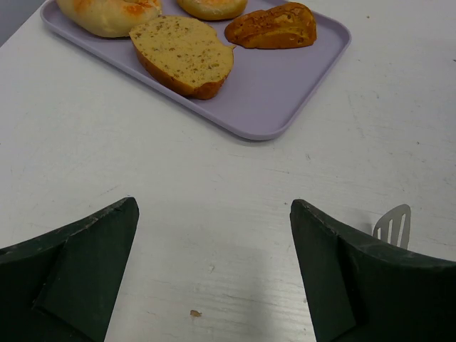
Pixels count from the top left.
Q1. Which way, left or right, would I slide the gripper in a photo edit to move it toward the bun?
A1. left

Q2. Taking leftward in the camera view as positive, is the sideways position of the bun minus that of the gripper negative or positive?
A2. positive

